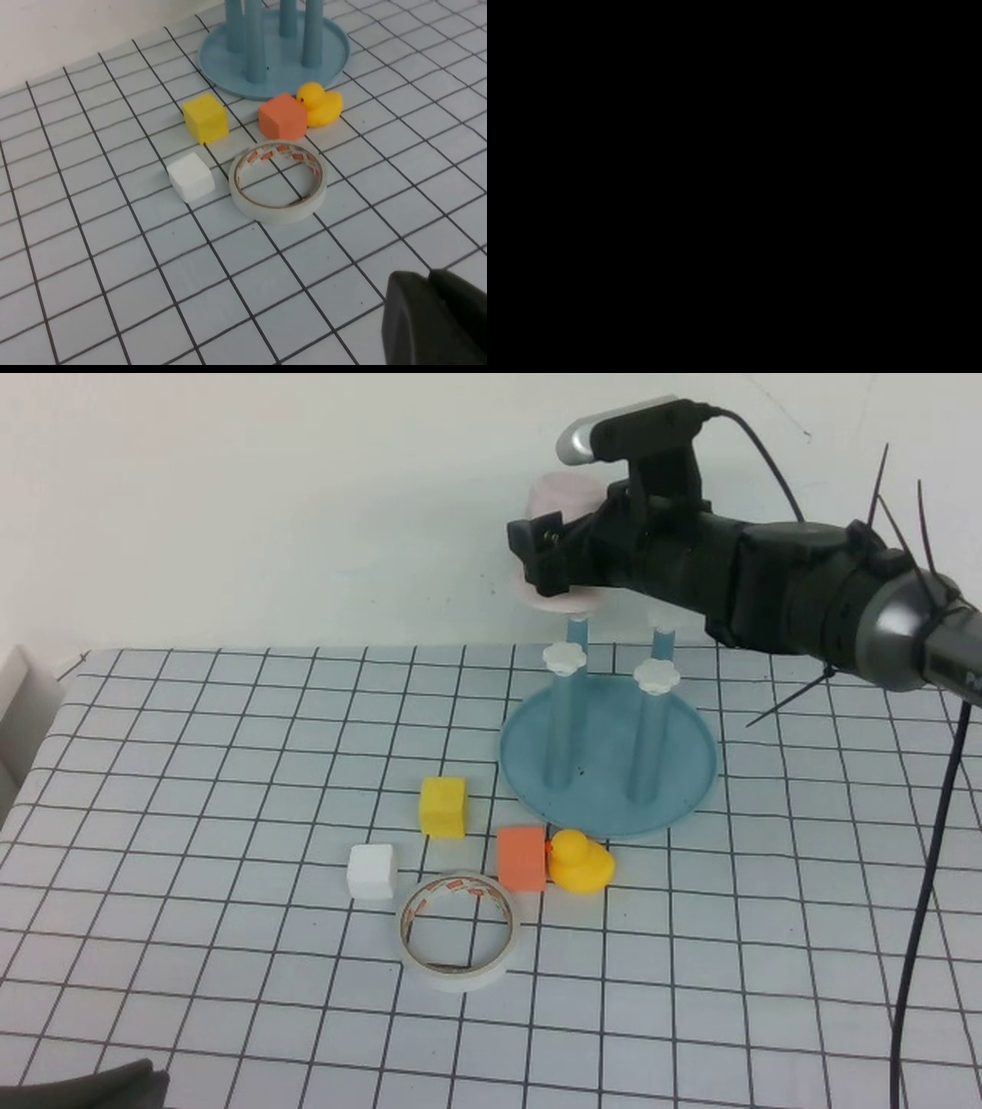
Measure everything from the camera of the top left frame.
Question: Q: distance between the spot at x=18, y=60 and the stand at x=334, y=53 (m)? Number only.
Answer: 0.389

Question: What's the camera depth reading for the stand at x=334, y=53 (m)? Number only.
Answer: 0.577

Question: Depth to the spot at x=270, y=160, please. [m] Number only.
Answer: 0.470

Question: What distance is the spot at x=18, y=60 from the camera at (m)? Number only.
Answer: 0.571

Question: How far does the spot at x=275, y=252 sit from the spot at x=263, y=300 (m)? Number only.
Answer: 0.047

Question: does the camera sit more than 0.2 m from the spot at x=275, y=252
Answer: Yes.

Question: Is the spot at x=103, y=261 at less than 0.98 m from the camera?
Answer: Yes.

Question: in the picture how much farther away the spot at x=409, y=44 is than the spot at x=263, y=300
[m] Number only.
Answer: 0.219

